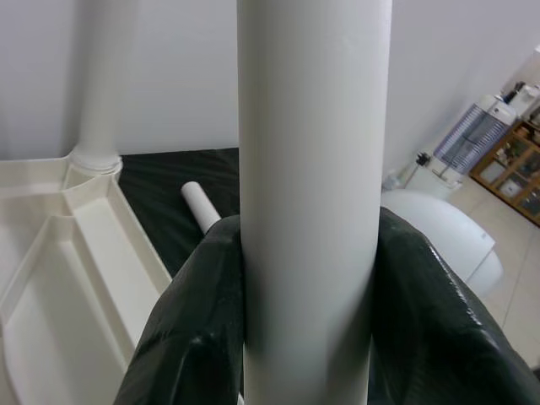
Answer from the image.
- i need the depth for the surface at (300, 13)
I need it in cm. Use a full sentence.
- The surface at (300, 13) has a depth from the camera of 6.0 cm.
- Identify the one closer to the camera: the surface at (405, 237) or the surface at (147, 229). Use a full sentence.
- Of the surface at (405, 237) and the surface at (147, 229), the camera is closer to the surface at (405, 237).
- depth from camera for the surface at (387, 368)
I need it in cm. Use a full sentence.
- The range from the camera to the surface at (387, 368) is 6.6 cm.
